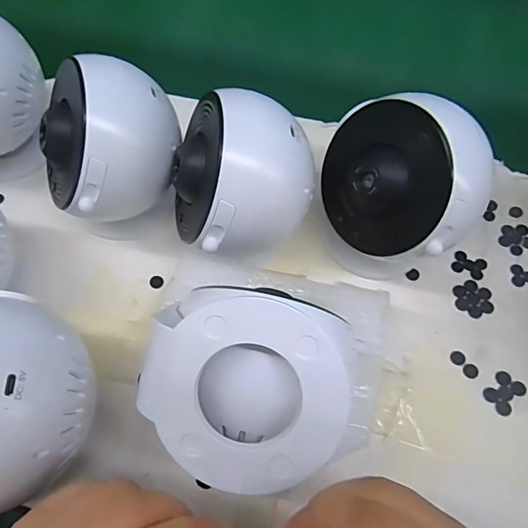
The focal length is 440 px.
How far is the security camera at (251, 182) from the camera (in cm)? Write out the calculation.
Edge pixels: (242, 88), (242, 257)
Actual size ~ 10.6 cm
Size in the image = 257 - 88 = 169 px
Depth = focal length * actual size / size in the image = 440 * 10.6 / 169 = 27.6 cm
